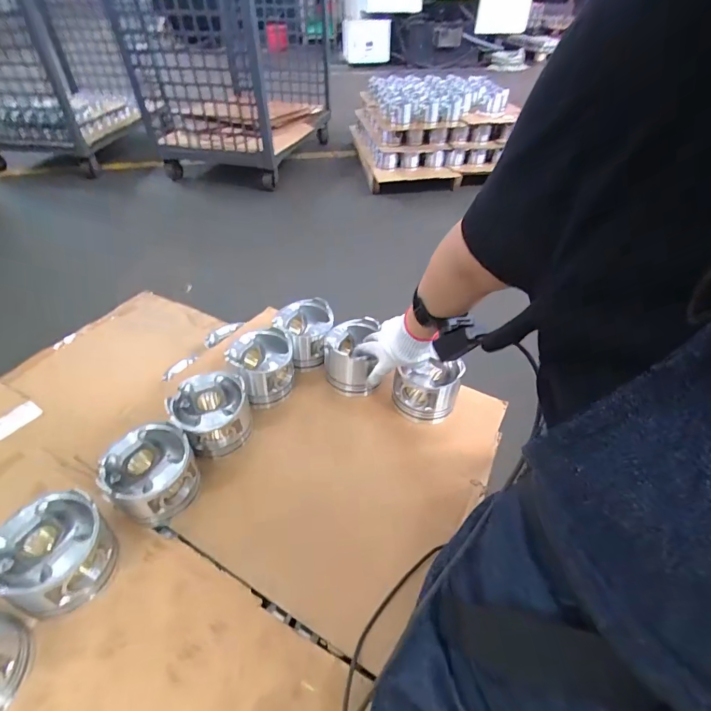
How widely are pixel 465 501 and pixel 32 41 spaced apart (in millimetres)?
2356

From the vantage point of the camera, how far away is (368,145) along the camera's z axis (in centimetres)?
241.9

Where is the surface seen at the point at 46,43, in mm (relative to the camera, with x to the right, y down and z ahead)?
(-1338, -1349, 1757)

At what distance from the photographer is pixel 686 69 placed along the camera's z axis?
20.1 centimetres

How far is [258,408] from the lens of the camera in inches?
27.58

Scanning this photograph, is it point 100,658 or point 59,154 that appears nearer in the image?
point 100,658

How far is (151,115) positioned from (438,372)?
220.7 centimetres

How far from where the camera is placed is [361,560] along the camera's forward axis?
536mm

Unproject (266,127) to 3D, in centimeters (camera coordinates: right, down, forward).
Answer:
(-47.4, -121.0, 215.2)

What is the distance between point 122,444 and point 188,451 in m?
0.091

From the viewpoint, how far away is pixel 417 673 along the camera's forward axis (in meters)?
0.297

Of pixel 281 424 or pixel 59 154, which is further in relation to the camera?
pixel 59 154

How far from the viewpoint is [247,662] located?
448mm

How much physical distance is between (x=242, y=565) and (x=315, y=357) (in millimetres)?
365

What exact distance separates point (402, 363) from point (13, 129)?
2409 millimetres

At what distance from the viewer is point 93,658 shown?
1.453ft

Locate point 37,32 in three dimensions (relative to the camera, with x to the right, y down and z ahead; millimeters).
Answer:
(-1320, -1341, 1685)

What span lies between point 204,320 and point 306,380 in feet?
1.438

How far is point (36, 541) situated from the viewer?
48.1 cm

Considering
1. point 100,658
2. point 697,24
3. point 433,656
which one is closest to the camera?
point 697,24

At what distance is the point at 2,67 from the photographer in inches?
66.19

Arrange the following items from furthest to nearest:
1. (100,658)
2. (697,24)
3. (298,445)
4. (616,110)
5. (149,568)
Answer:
1. (298,445)
2. (149,568)
3. (100,658)
4. (616,110)
5. (697,24)

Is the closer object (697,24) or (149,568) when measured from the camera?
(697,24)
